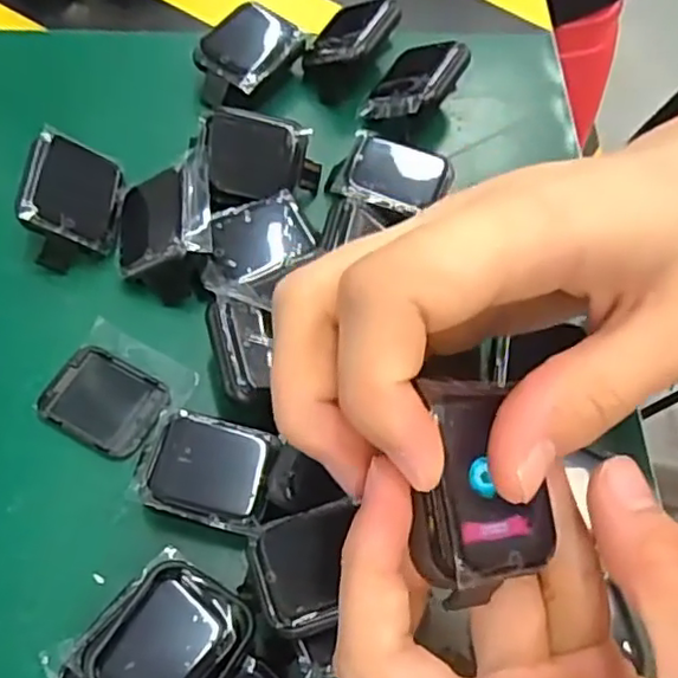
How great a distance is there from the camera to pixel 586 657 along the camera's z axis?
0.523 feet

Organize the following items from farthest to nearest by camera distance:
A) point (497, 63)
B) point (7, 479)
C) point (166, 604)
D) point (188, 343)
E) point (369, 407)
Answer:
point (497, 63) → point (188, 343) → point (7, 479) → point (166, 604) → point (369, 407)

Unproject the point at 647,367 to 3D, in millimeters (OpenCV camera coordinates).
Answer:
(65, 6, 151)

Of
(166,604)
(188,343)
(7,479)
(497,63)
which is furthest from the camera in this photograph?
(497,63)

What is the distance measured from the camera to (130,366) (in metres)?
0.261

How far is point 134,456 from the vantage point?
0.801ft

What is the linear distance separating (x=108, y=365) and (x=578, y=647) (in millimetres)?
184

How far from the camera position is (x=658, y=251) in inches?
5.90

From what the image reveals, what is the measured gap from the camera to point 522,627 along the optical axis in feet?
0.538

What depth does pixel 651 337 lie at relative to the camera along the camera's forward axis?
0.498ft

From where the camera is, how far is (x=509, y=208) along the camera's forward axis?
14.5cm

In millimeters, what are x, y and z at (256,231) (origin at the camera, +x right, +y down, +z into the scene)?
(-32, -40, 278)

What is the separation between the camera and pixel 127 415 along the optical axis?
0.827 ft

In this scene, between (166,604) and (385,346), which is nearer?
(385,346)

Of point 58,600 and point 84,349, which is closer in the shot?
point 58,600

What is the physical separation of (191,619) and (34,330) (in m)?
0.128

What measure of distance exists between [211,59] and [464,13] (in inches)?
5.26

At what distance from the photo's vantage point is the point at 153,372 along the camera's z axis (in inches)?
10.26

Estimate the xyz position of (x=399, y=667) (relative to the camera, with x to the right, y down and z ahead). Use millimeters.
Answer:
(12, 65, 133)

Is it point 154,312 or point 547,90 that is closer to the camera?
point 154,312

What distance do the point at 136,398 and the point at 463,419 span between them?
142 millimetres

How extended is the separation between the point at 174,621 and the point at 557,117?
0.302 metres

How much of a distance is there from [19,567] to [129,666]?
0.058 metres
